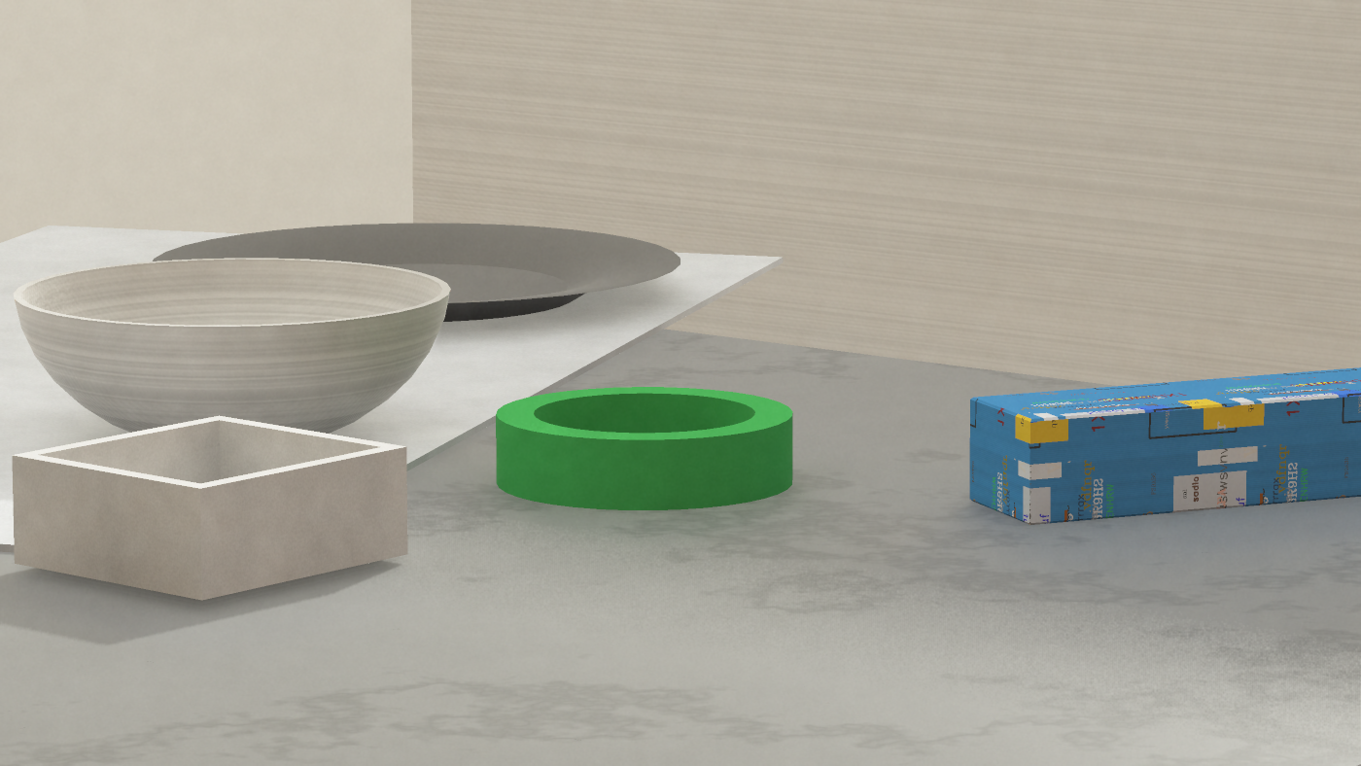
Could you tell me how far apart the bowl at (233, 359) and the plate at (466, 260) really are?
A) 0.45 m
B) 0.29 m
Answer:
A)
If I drew a straight line from the tray at (216, 525) to the surface at (613, 607), how long would it be?
A) 0.04 m
B) 0.12 m
C) 0.06 m
D) 0.09 m
Answer:
B)
I need the depth offset of the plate at (466, 260) relative to the bowl at (233, 359), please.
A) 1.40 m
B) 0.78 m
C) 0.44 m
Answer:
C)
